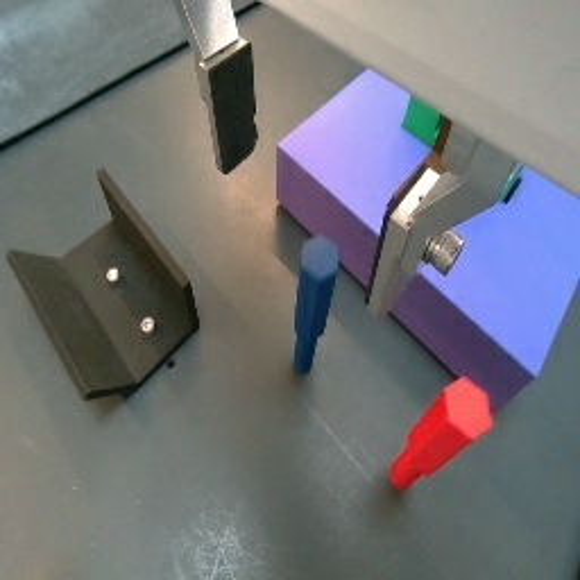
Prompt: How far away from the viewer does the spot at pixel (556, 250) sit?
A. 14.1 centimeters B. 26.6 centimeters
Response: B

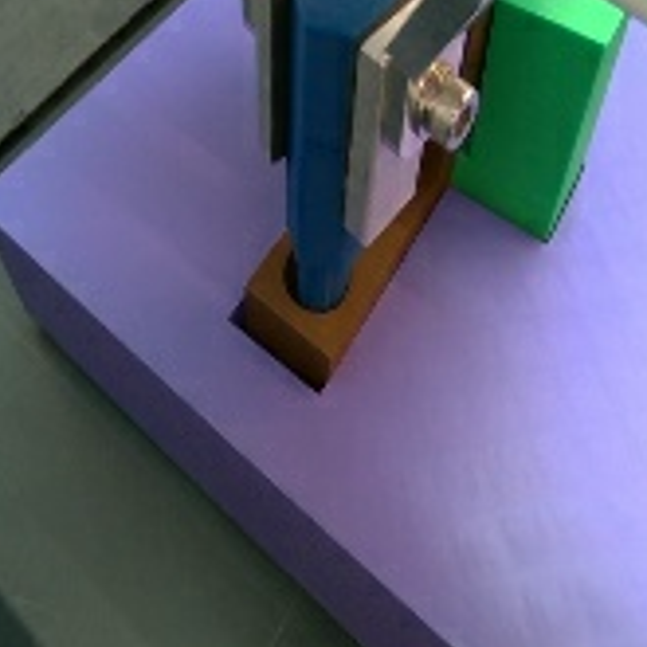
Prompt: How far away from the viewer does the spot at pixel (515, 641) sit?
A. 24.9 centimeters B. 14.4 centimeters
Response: B

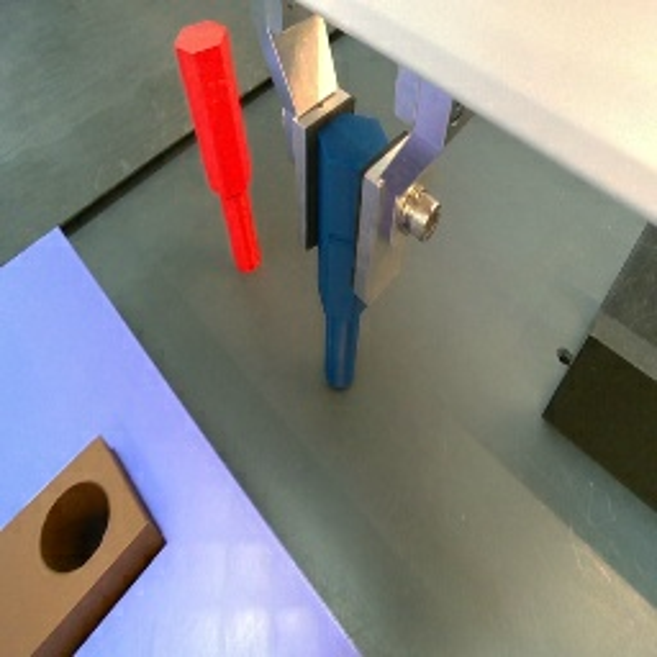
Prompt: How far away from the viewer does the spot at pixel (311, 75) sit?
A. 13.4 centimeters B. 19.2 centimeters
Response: A

